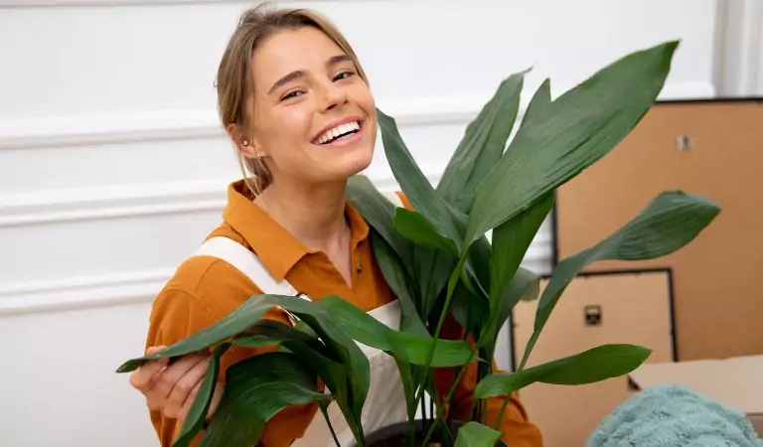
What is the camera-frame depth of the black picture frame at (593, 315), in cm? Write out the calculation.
Edges: (512, 319), (673, 313)
Actual size across the view ≈ 32.2 cm
Size in pixels = √((673 - 512)² + (319 - 313)²) = 161 px
Focal length ≈ 680 px
Distance from the camera = focal length · actual size / size in pixels = 680 · 32.2 / 161 = 136.0 cm
